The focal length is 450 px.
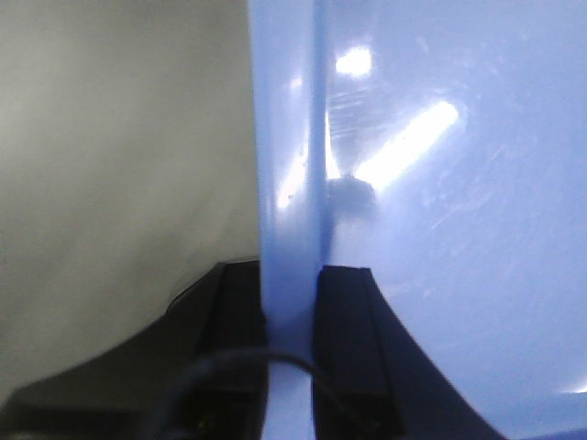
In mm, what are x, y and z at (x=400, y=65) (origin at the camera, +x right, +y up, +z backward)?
(35, 40, -138)

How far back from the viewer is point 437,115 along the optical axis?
0.470ft

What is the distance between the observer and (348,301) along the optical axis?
9.4 cm

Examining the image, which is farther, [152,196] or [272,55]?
[152,196]

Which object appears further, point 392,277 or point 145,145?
point 145,145

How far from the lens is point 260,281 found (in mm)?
100

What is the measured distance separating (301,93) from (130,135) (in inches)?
37.45

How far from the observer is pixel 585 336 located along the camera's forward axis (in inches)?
6.74

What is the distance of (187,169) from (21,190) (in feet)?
1.185

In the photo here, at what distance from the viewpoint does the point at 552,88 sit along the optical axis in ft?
0.473

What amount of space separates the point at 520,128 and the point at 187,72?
3.039ft

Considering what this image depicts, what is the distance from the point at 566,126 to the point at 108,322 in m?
1.120

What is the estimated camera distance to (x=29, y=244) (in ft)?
3.388

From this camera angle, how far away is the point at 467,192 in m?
0.152

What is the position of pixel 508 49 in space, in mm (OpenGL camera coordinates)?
(69, 46, -140)

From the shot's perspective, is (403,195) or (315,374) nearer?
(315,374)

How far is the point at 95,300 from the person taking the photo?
1.080m
